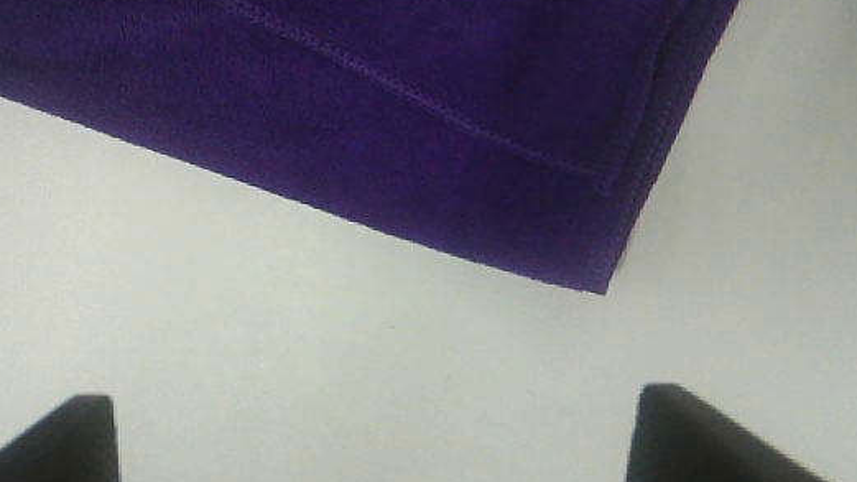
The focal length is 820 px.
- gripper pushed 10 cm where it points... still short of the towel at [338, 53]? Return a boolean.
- true
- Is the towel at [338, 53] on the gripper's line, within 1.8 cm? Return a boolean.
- false
